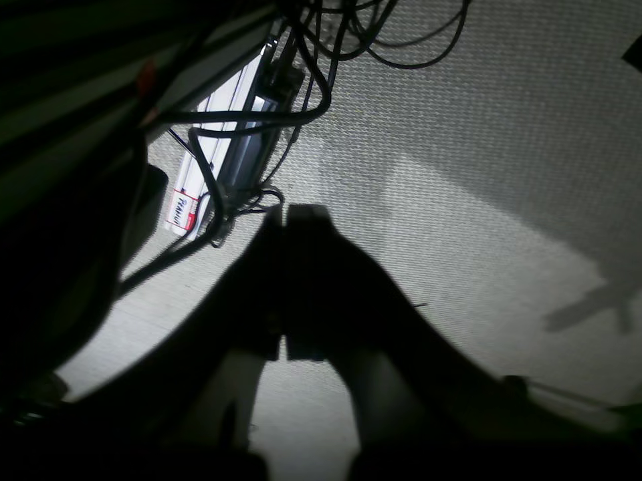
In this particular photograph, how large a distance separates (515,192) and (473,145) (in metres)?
0.103

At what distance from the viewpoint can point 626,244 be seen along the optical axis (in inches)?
23.41

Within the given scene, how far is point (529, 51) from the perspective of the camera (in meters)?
0.447

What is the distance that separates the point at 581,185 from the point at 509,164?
11.2cm

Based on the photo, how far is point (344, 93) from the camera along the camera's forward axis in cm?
48.5

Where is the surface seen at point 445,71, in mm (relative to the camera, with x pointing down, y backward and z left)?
(-210, -464, -154)

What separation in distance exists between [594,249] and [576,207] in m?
0.097

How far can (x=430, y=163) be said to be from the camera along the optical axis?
53.5 cm

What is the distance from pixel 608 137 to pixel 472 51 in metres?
0.221

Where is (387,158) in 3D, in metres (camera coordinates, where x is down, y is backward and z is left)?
(-0.118, -0.534, -0.095)

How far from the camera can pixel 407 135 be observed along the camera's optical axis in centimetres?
51.2

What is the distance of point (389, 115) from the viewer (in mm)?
498

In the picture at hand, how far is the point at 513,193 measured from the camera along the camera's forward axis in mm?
554

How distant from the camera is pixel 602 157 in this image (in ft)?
1.677

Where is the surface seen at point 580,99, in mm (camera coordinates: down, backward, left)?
(-176, -473, -324)

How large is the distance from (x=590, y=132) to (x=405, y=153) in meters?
0.234

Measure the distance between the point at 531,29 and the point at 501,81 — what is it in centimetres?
6.1

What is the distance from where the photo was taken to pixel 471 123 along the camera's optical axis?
497mm
